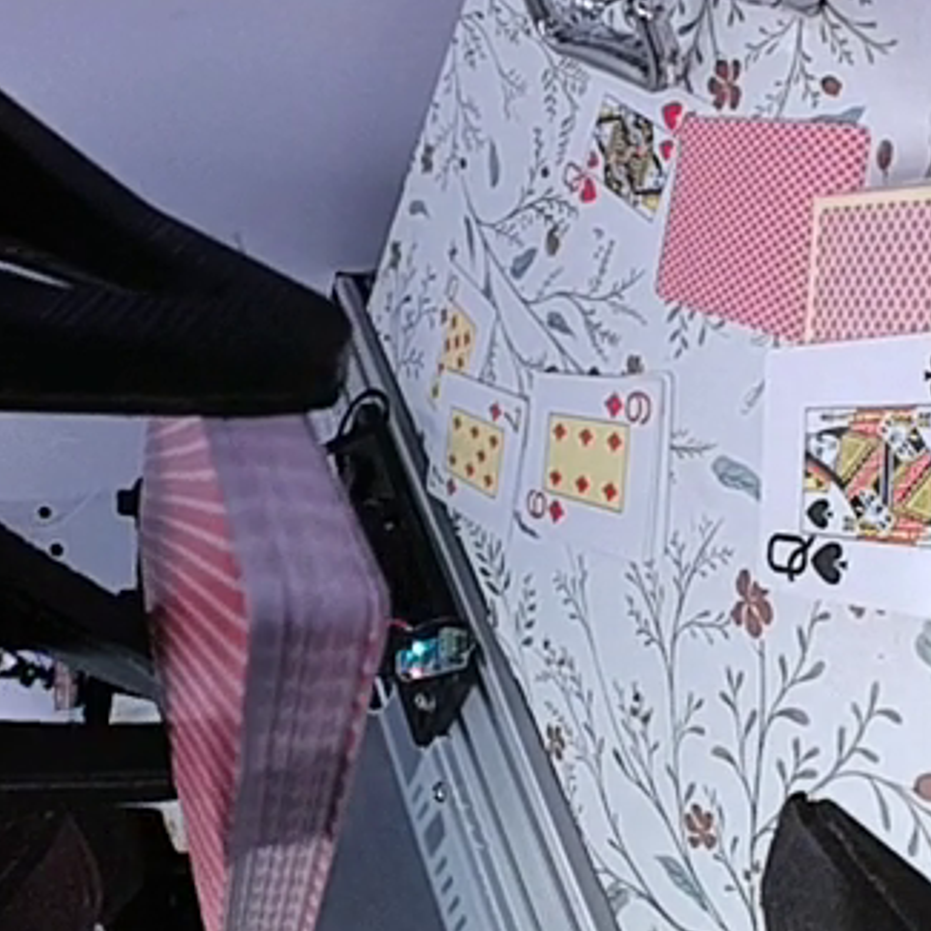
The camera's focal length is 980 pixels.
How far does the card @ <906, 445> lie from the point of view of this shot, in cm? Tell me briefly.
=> It's 19.9 centimetres away.
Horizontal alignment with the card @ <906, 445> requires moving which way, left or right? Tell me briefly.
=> For the card @ <906, 445>, it's right.
